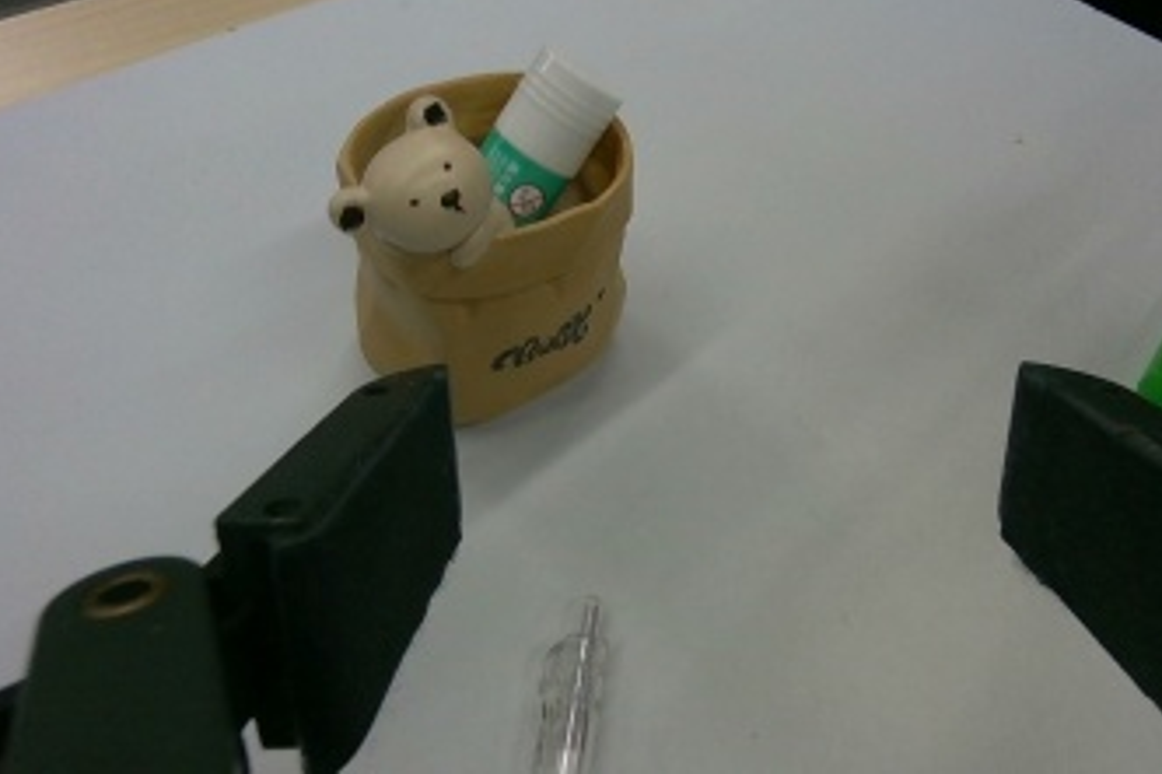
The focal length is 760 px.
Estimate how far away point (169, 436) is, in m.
0.23
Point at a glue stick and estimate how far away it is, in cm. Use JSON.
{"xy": [561, 110], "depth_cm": 19.8}
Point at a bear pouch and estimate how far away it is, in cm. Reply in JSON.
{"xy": [516, 316], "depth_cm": 20.6}
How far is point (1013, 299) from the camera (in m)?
0.30
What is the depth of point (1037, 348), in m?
0.29
